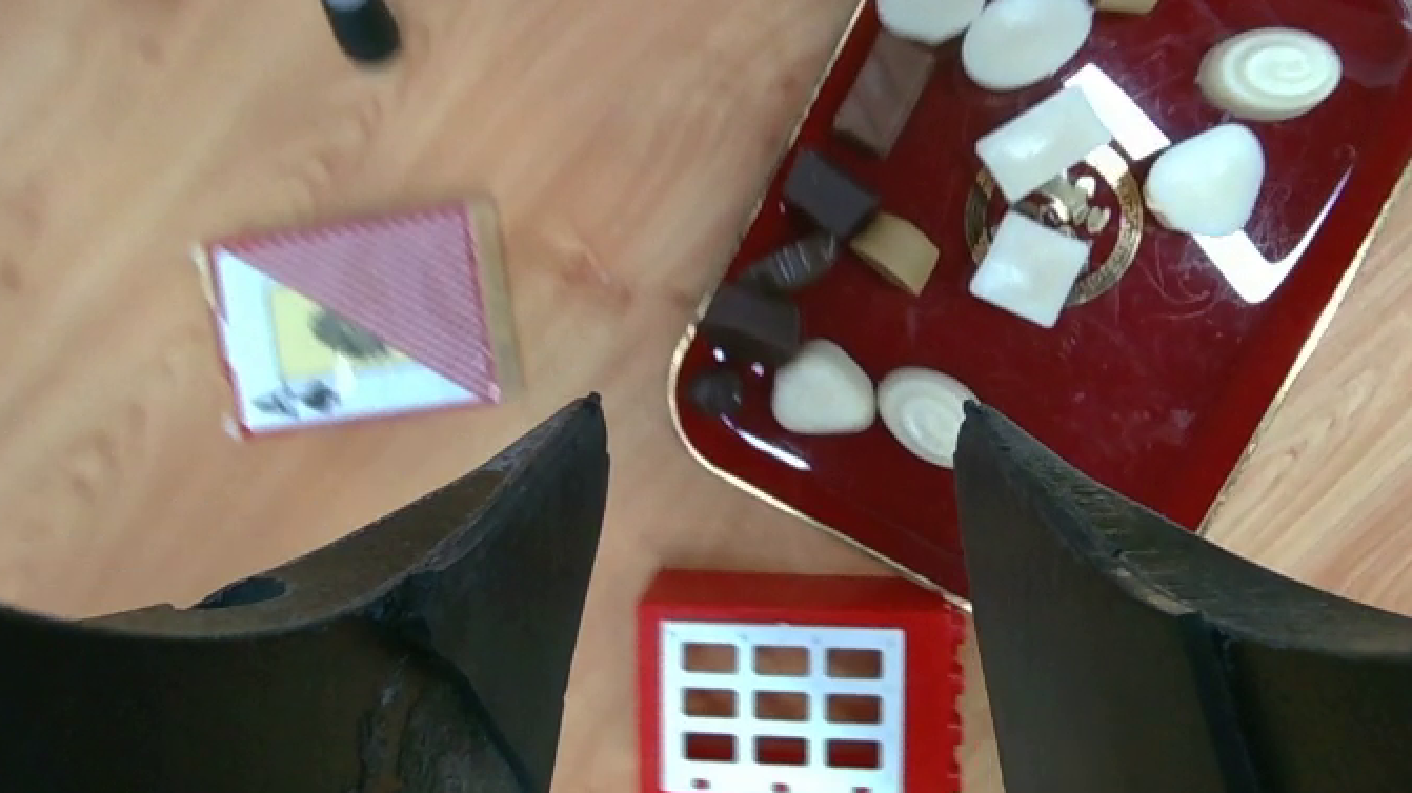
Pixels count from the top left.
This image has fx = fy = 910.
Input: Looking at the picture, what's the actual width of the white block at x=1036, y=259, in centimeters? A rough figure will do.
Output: 3 cm
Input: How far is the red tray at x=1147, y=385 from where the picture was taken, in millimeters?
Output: 289 mm
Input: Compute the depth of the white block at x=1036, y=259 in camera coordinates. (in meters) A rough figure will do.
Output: 0.27 m
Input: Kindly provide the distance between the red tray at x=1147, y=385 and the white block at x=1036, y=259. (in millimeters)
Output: 59 mm
